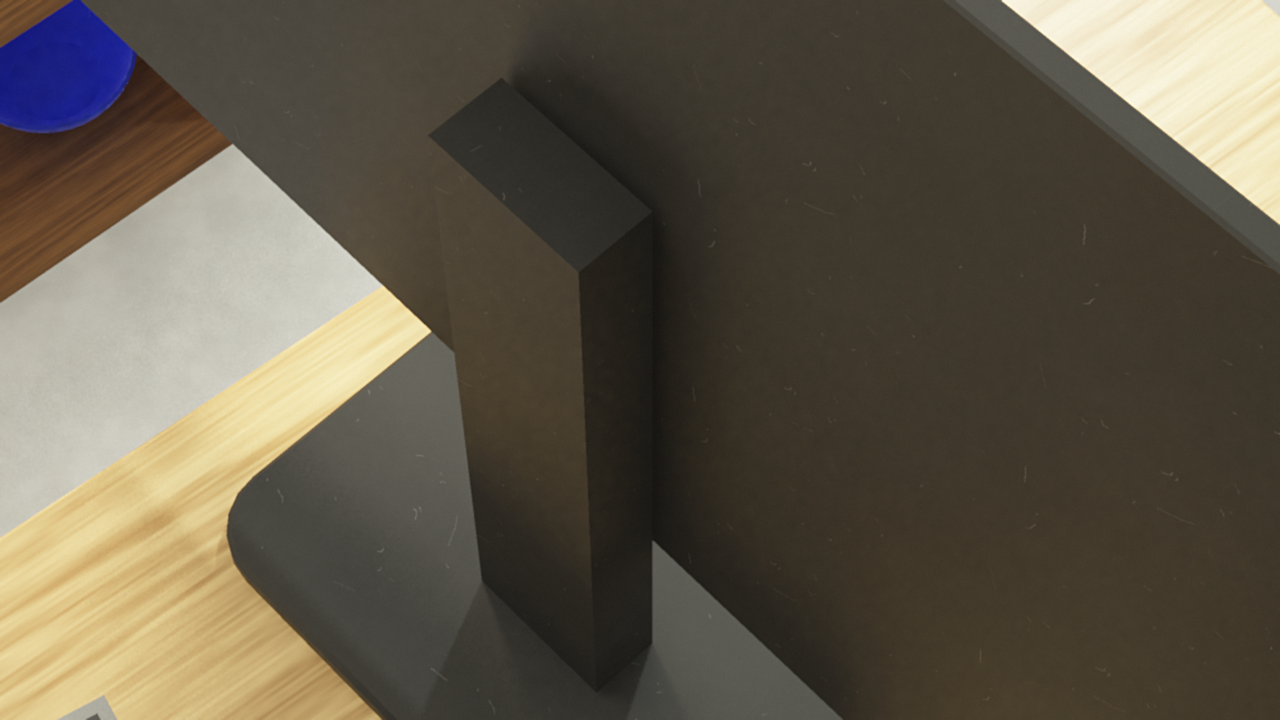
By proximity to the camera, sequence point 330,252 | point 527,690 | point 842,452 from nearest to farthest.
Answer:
point 842,452 → point 527,690 → point 330,252

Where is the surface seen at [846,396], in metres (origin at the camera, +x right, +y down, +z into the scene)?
(0.050, 0.009, 0.723)

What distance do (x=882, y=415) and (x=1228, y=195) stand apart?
0.183m

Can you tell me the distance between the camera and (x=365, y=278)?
2.052m

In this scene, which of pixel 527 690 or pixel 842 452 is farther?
pixel 527 690

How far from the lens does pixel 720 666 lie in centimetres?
97.0

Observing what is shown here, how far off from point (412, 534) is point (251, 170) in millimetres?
1134

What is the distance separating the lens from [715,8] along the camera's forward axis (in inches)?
25.23

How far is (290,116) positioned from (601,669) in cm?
20.1

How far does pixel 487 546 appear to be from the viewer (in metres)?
0.953

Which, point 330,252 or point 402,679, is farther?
point 330,252

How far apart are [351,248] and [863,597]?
9.26 inches

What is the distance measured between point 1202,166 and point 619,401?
0.942ft

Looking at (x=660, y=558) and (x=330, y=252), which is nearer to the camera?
(x=660, y=558)

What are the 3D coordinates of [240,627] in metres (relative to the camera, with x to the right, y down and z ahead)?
(-0.132, 0.088, 0.988)

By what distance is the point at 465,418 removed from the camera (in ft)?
2.889

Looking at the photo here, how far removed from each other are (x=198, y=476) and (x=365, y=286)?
1.039m

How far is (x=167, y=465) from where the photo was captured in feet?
3.337

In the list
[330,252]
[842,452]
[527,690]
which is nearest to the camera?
[842,452]

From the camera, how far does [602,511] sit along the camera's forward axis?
85.5 cm

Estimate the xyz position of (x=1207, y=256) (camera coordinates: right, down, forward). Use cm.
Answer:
(10.4, -1.9, 55.1)

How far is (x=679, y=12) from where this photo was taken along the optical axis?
2.151ft

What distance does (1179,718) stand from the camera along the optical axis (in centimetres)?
69.5
